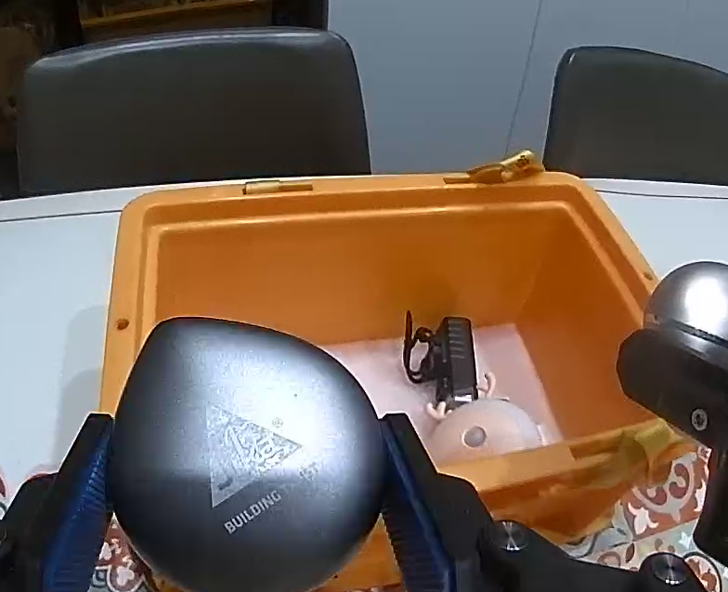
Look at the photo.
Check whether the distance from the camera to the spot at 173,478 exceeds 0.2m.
nope
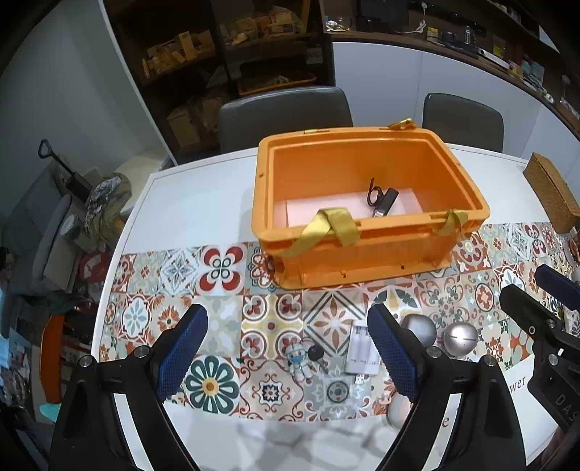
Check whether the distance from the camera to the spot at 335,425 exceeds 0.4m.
nope
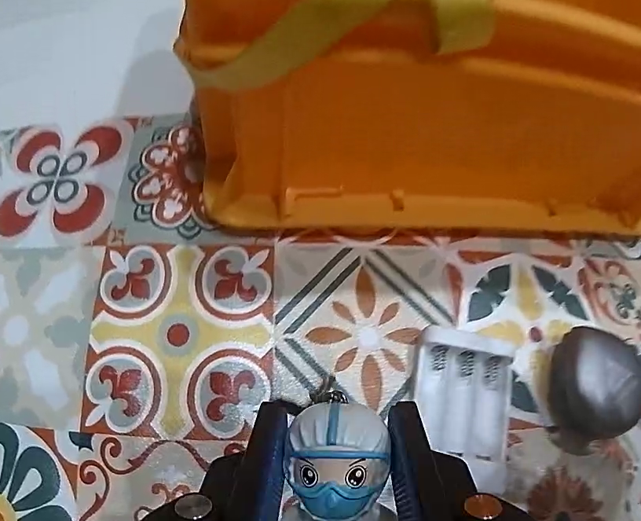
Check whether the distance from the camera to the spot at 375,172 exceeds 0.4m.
nope
